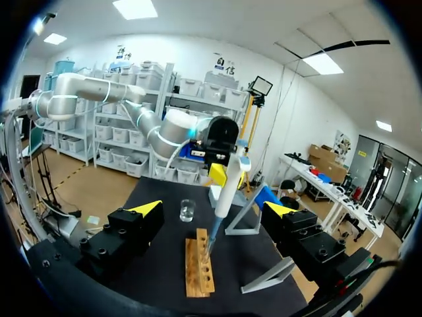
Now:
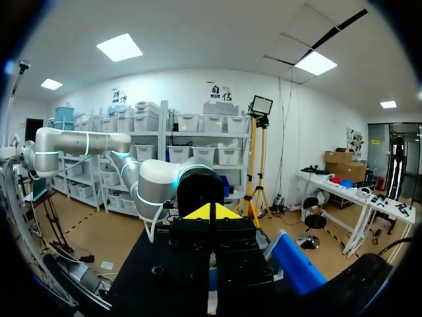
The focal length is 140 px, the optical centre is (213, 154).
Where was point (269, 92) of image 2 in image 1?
[271, 75]
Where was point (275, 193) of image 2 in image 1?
[256, 170]
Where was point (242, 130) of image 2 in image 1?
[238, 104]
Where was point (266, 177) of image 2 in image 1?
[251, 152]
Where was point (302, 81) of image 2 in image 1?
[305, 75]
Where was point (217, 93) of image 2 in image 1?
[221, 65]
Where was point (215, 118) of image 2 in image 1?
[216, 88]
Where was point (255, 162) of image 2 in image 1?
[244, 135]
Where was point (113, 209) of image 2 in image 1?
[102, 163]
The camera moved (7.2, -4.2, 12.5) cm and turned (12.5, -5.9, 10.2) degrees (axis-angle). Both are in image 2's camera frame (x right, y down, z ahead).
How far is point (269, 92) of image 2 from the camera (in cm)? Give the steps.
Match in image 1: (271, 75)
Lens distortion: too large to triangulate
Estimated depth ≈ 231.5 cm
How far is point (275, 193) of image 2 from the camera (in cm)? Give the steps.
Match in image 1: (256, 170)
Lens distortion: too large to triangulate
Estimated depth ≈ 246.5 cm
